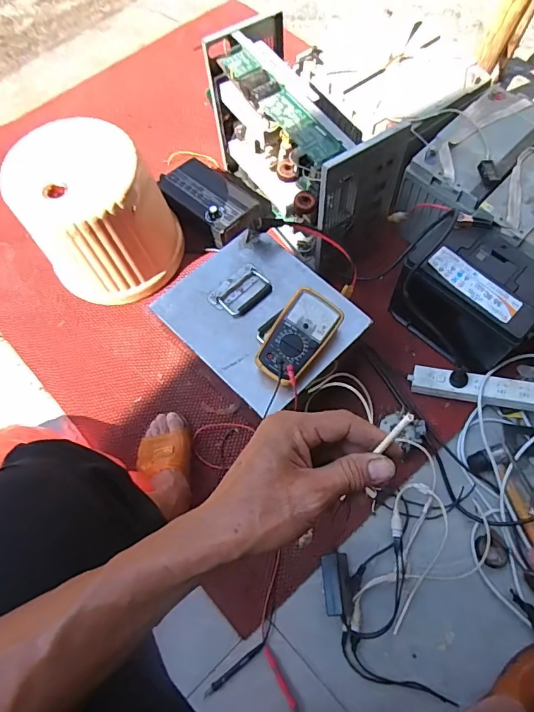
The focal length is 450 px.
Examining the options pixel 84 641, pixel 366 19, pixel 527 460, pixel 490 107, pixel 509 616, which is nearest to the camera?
pixel 84 641

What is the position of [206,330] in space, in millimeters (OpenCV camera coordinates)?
(-104, -43, 806)

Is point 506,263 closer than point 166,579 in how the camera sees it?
No

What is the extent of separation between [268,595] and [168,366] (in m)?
0.490

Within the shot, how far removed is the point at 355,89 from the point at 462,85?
9.34 inches

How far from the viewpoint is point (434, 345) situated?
2.987 feet

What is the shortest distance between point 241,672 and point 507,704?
0.416 meters

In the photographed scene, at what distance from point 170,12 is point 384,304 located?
1213 mm

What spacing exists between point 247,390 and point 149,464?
0.778 feet

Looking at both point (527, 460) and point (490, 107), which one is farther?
point (490, 107)

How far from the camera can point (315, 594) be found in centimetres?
76.1

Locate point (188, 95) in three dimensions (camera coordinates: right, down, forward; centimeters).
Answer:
(-21.0, -72.0, 129.8)

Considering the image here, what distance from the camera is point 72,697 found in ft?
0.924

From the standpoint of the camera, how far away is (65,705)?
285mm

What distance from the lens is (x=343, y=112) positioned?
97.6 centimetres

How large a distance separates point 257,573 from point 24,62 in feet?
5.264

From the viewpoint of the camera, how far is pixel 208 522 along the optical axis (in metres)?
0.288

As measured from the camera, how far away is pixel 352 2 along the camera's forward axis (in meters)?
1.429

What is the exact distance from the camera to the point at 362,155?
759mm

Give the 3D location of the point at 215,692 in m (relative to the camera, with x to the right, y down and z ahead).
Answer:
(-0.082, 0.551, 0.712)

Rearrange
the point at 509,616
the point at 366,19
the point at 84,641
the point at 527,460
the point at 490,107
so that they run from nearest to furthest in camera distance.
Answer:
the point at 84,641, the point at 509,616, the point at 527,460, the point at 490,107, the point at 366,19

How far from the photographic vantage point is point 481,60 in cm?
102.4

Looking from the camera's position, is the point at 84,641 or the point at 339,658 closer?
the point at 84,641
